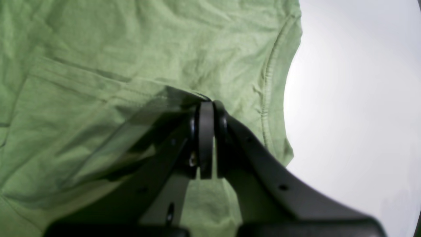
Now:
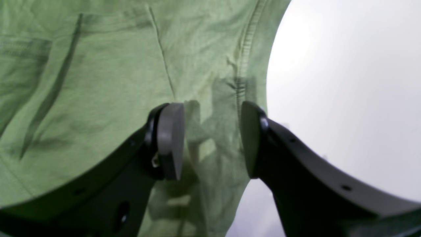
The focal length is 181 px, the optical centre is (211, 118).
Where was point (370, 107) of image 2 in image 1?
out of view
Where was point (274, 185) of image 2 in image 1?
on the gripper
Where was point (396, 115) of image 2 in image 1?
out of view
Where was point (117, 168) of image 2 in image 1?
on the gripper
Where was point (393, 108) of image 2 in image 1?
out of view
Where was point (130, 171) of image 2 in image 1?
on the gripper
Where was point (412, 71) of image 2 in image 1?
out of view
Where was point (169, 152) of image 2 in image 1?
on the gripper
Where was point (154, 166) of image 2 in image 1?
on the gripper
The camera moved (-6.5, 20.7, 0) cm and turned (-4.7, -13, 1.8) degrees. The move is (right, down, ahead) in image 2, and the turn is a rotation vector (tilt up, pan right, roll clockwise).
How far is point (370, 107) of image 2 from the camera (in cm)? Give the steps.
Same point in image 1: out of view, so can't triangulate
Depth: about 17.4 cm
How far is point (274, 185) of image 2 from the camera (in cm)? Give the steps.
Same point in image 1: it moves with the camera, so can't triangulate
Depth: about 8.1 cm
